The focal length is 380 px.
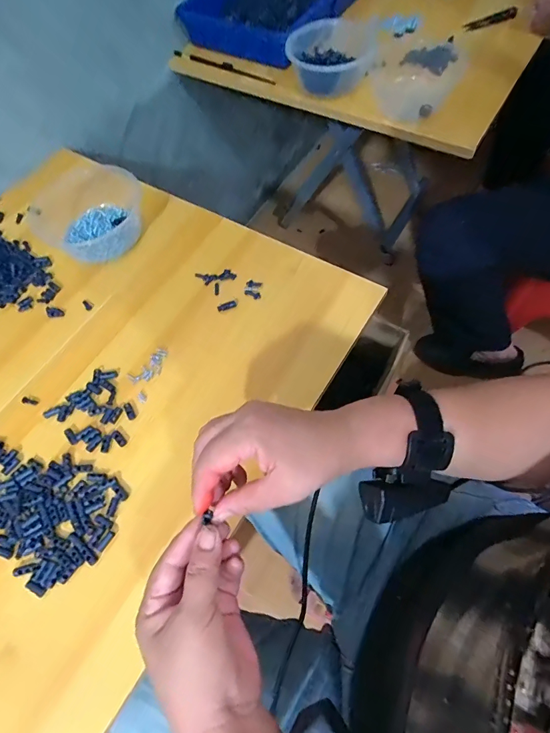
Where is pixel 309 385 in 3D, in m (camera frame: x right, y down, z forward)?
(0.038, 0.021, 0.419)

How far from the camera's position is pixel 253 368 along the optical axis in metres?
0.43

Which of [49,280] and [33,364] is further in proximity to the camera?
[49,280]

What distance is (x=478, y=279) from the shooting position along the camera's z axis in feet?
2.37

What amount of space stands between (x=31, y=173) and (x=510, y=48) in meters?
0.72

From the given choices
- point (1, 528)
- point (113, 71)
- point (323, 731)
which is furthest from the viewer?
point (113, 71)

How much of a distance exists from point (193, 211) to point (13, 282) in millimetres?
251

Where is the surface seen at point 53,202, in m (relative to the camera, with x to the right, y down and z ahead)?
(-0.317, -0.234, 0.548)

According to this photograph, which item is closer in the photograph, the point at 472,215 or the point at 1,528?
the point at 1,528

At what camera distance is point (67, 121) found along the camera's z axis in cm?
60.7

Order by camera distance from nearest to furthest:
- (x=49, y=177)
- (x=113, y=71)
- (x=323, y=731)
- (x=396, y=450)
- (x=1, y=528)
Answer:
(x=323, y=731), (x=396, y=450), (x=1, y=528), (x=49, y=177), (x=113, y=71)

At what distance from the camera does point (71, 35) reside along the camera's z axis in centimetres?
55.3

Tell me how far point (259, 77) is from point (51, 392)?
58.3 cm

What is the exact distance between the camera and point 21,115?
54.8 cm

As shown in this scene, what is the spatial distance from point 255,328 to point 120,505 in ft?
0.76

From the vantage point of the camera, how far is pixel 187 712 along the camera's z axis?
22.0cm

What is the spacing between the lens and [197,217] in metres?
0.52

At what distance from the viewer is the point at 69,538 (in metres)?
0.36

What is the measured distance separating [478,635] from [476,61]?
0.72 meters

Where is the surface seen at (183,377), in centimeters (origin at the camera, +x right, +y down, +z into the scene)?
(-10.2, 1.2, 43.0)

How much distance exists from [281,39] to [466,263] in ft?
1.56

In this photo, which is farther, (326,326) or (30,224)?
(30,224)

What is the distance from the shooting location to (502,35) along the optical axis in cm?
55.3
